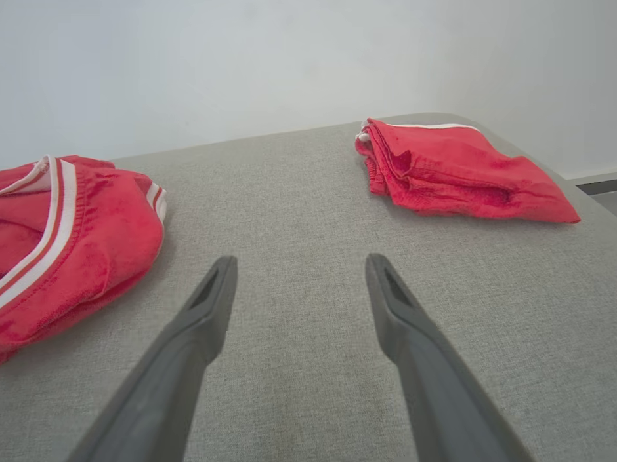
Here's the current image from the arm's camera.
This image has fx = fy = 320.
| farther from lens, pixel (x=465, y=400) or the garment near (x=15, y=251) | garment near (x=15, y=251) |
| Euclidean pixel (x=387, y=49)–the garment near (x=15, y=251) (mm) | 634 |
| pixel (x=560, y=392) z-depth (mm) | 176 |
